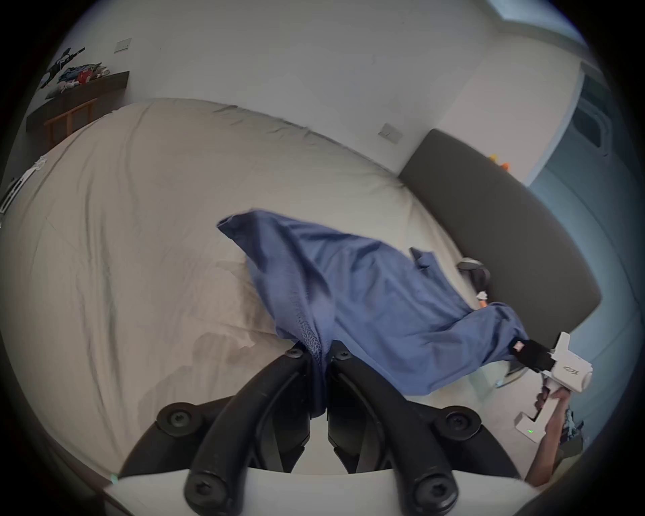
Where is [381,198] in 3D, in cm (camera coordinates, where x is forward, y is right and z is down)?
(74.0, 24.0, -25.1)

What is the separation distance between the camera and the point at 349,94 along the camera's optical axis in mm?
910

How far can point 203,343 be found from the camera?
0.569 ft

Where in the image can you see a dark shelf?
(79, 94)

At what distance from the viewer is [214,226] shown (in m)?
0.28

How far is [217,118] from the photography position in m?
0.62

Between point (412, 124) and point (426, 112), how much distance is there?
153 mm

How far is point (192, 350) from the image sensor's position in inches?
6.38

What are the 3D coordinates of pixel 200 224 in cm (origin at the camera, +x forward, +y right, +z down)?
(27.0, -20.2, -5.7)

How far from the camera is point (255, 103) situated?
0.89 m

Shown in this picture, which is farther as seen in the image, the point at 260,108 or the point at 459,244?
the point at 260,108

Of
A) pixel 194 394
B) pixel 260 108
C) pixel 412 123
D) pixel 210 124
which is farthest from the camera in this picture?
pixel 412 123

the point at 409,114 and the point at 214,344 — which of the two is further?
the point at 409,114

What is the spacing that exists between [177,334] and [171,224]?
0.18 metres

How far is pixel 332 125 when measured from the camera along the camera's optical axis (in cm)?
107.1

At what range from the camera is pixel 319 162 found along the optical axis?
697 millimetres

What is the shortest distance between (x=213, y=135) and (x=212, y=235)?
1.614ft

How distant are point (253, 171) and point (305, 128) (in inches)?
34.72
